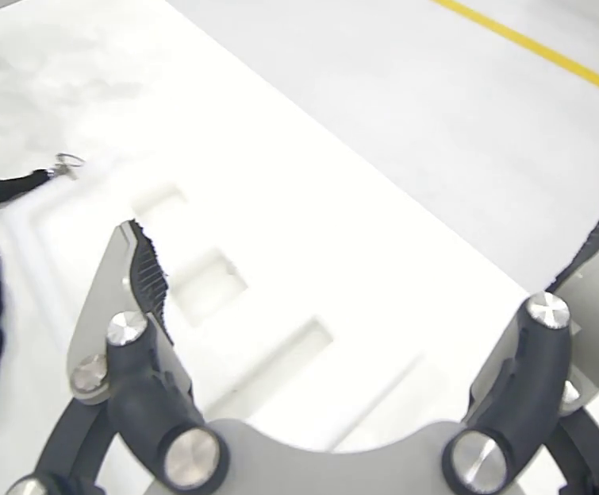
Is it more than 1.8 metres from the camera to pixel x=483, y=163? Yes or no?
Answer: No.
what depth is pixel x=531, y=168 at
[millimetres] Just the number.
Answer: 1133
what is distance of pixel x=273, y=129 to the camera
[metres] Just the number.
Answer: 0.415
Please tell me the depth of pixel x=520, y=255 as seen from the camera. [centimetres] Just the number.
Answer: 99.0
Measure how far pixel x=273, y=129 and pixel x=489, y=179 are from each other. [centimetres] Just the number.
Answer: 94.3
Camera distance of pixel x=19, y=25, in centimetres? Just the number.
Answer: 53.4
